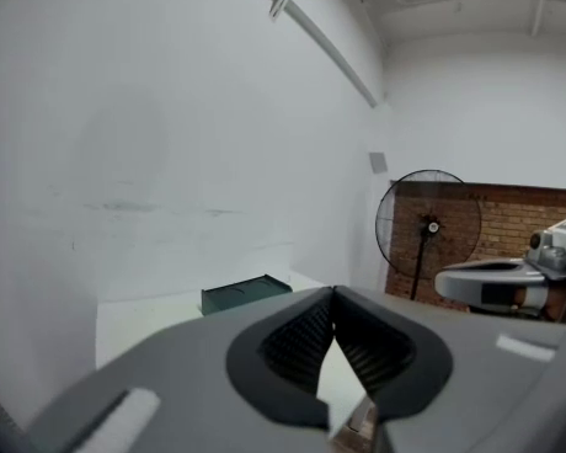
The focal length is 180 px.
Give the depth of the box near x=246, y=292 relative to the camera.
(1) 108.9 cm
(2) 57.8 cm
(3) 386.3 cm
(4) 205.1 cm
(2)
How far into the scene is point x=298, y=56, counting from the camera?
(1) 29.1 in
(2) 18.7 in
(1)
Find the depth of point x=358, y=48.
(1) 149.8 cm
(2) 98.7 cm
(2)
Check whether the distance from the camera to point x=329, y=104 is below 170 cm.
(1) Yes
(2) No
(1)
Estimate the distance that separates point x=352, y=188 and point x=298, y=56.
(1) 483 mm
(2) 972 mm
(2)
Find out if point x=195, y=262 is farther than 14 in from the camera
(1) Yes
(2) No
(1)
